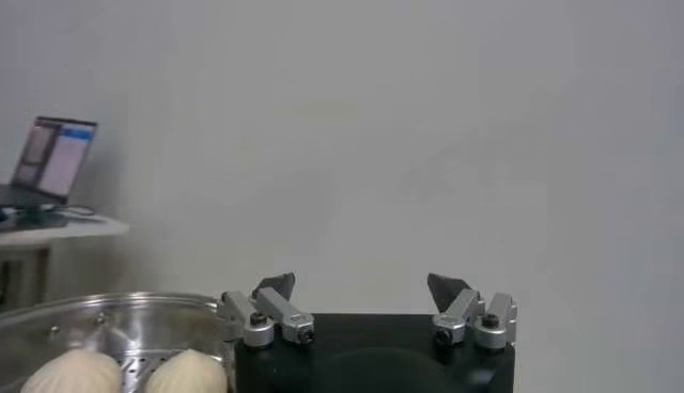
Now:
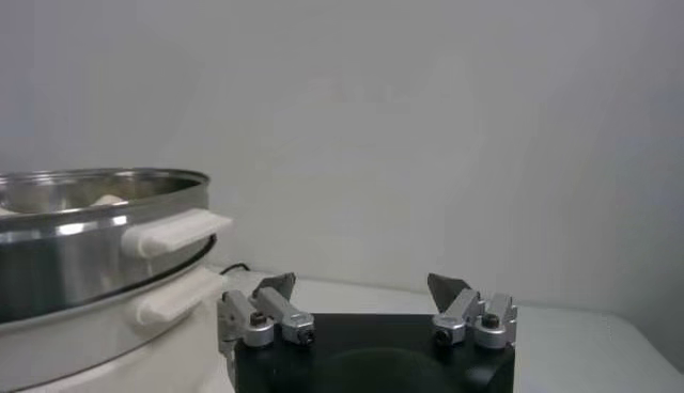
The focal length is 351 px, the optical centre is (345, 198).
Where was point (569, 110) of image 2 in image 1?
out of view
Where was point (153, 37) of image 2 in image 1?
[291, 148]
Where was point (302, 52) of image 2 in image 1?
[442, 191]
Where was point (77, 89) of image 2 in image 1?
[219, 181]
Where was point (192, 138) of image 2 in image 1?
[305, 254]
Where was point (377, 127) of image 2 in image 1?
[529, 304]
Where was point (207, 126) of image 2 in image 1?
[322, 246]
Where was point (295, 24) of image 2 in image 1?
[438, 158]
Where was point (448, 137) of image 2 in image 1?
[647, 352]
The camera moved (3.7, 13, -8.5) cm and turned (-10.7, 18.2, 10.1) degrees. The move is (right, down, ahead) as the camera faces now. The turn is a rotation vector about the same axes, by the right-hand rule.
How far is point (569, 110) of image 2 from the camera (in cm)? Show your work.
Same point in image 1: out of view, so can't triangulate
Estimated depth ~ 48.9 cm
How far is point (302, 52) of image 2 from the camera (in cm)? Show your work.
Same point in image 1: (442, 191)
Lens distortion: small
Without the rotation = (442, 191) rotated by (10.7, -18.2, -10.1) degrees = (321, 118)
Parallax in y = 118 - 52 = 66 px
Pixels from centre = 118 - 198 = -80 px
Depth = (focal length * move down - pixels from centre * move ahead) / parallax = (351 * 13 - (-80) * (-8.5)) / 66 = (4563 - 680) / 66 = 3883 / 66 = 58.8 cm
